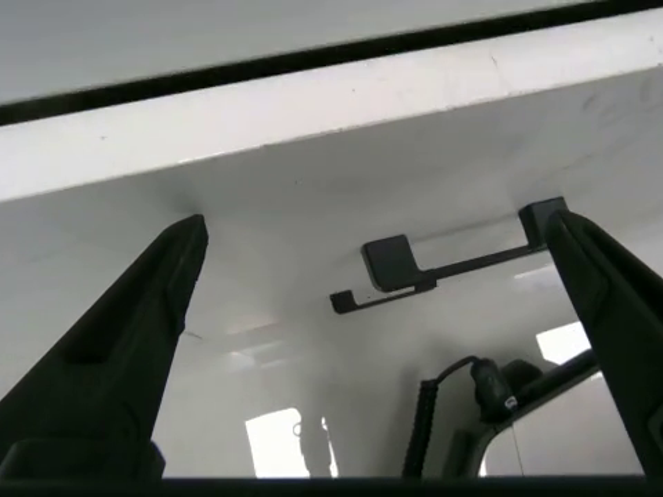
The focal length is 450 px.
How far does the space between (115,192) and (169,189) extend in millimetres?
12

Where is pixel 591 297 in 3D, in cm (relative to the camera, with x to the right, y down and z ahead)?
(6.1, 1.1, 10.4)

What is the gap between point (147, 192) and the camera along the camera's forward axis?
0.11 meters

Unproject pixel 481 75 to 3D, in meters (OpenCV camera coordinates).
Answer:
(0.038, -0.043, 0.113)

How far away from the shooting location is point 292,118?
0.347 feet

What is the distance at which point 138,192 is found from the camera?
111 mm

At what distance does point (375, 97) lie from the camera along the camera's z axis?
0.358 feet

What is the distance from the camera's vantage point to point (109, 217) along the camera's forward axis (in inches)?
4.70

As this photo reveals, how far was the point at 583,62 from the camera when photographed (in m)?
0.12

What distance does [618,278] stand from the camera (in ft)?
0.32

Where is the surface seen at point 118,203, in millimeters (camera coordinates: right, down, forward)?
(-52, -11, 113)

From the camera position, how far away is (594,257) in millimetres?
104

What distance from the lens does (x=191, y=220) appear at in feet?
0.40

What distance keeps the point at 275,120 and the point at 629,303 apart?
0.09 meters
